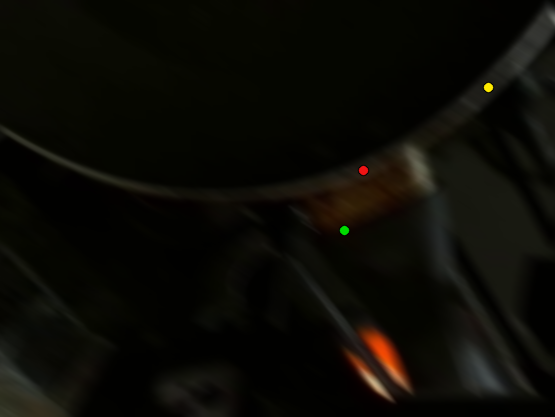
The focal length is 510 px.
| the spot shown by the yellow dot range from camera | 12.9 cm |
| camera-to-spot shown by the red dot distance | 14.0 cm |
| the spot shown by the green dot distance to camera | 15.2 cm |
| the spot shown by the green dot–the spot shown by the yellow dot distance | 5.6 cm |
